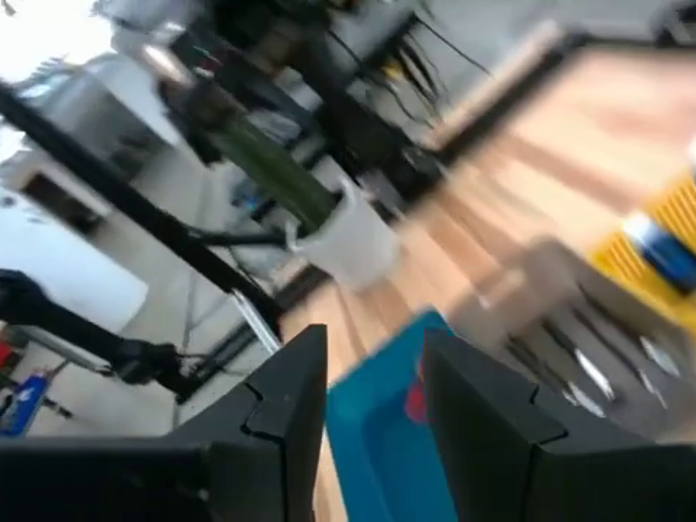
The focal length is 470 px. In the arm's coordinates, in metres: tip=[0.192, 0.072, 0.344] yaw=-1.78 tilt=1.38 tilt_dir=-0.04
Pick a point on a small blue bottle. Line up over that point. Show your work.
Small blue bottle: at (680, 267)
Going straight down, the gripper lands: below the image
Offset right in the image ≈ 0.116 m
Offset up in the image ≈ 0.248 m
Image right, in the arm's axes = (cos(yaw), sin(yaw)) = (cos(-1.78), sin(-1.78)) = (-0.208, -0.978)
Image up, in the arm's axes = (-sin(yaw), cos(yaw)) = (0.978, -0.208)
Move = offset right × image right + offset up × image up = 0.116 × (-0.208, -0.978) + 0.248 × (0.978, -0.208) = (0.218, -0.165) m
New position = tip + move = (0.192, 0.072) + (0.218, -0.165) = (0.410, -0.093) m
Length of the move = √(0.218² + (-0.165)²) = 0.273 m
Lined up before moving (within 0.02 m)? 0.273 ≥ 0.02, so no
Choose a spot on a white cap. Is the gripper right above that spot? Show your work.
White cap: at (641, 229)
Going straight down, the gripper lands: below the image
Offset right in the image ≈ 0.112 m
Offset up in the image ≈ 0.292 m
Image right, in the arm's axes = (cos(yaw), sin(yaw)) = (cos(-1.78), sin(-1.78)) = (-0.208, -0.978)
Image up, in the arm's axes = (-sin(yaw), cos(yaw)) = (0.978, -0.208)
Move = offset right × image right + offset up × image up = 0.112 × (-0.208, -0.978) + 0.292 × (0.978, -0.208) = (0.262, -0.170) m
New position = tip + move = (0.192, 0.072) + (0.262, -0.170) = (0.454, -0.098) m
Length of the move = √(0.262² + (-0.170)²) = 0.312 m
Lined up (within 0.02 m)? 0.312 ≥ 0.02, so no
